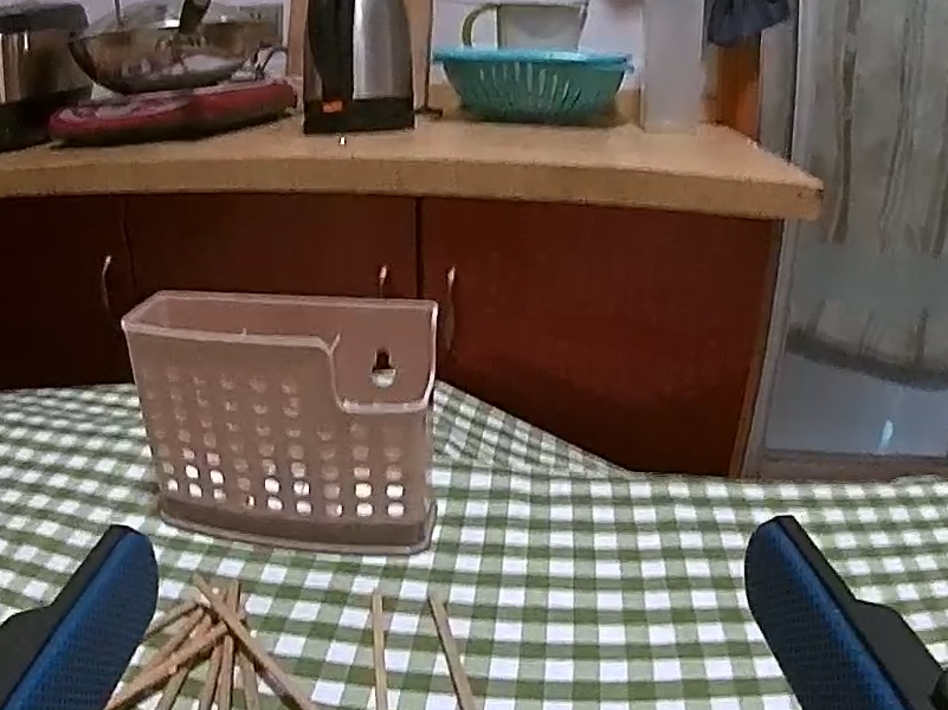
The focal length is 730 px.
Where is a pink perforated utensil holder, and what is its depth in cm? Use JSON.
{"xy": [287, 411], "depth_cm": 40.6}
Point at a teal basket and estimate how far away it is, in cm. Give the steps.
Position in the image: (503, 85)
Edge pixels: (450, 83), (618, 89)
Apparent span = √((618 − 450)² + (89 − 83)²) = 168 px
Physical span ≈ 24.0 cm
Depth = focal length × physical span ÷ apparent span = 730 × 24.0 ÷ 168 = 104.3 cm
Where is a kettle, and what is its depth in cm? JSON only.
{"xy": [359, 69], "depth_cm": 86.2}
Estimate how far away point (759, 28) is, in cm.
104.2
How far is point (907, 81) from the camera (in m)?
1.298
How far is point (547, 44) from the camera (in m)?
1.009
